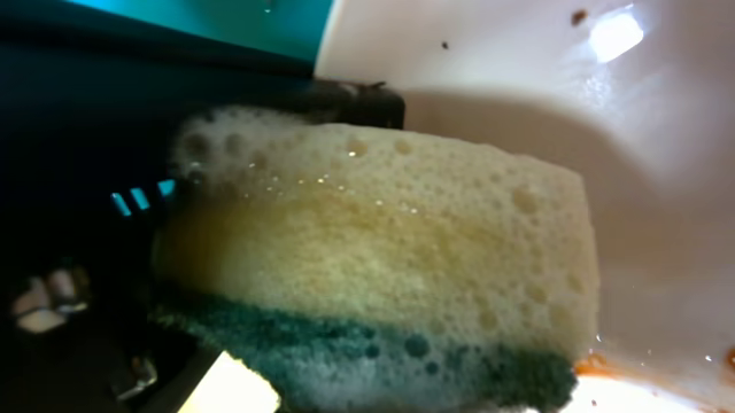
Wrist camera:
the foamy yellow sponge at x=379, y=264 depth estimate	5.5 cm.
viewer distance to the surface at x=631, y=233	6.9 cm.
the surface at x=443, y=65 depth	7.5 cm.
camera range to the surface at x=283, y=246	5.5 cm.
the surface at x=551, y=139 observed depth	7.0 cm.
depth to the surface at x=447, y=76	7.5 cm.
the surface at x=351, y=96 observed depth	6.9 cm.
